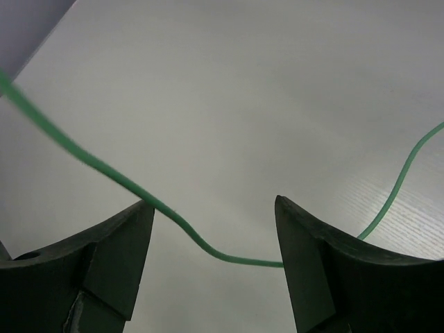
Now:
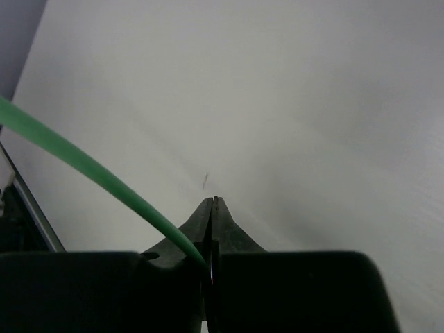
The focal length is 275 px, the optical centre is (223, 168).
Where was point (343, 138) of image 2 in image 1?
[266, 194]
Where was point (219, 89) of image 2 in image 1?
[187, 152]
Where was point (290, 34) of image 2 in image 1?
[238, 125]
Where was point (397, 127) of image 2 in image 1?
[295, 190]
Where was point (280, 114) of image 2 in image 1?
[228, 174]
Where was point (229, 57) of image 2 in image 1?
[196, 132]
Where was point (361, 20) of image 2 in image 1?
[279, 126]
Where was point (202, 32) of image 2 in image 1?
[177, 111]
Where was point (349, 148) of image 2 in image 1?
[269, 200]
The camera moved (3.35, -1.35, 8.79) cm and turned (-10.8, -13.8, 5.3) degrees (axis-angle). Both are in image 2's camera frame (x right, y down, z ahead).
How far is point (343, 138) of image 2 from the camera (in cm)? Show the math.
Same point in image 1: (266, 194)
Lens distortion: small
Without the rotation = (266, 194) rotated by (10.8, 13.8, -5.3) degrees = (338, 134)
Shift in x = 338 - 343 = -5 px, too small to triangulate
Depth ≈ 16.9 cm
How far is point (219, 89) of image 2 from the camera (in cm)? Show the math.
Same point in image 1: (187, 152)
Lens distortion: small
Without the rotation = (187, 152) rotated by (10.8, 13.8, -5.3) degrees = (250, 99)
Shift in x = 250 - 219 = 31 px
Pixels from centre = 250 - 223 = 27 px
Depth = (focal length · move right - pixels from centre · move ahead) / shift = (275 · 3.35 - 27 · 8.79) / 31 = (921.25 - 237.33) / 31 = 683.92 / 31 = 22.1 cm
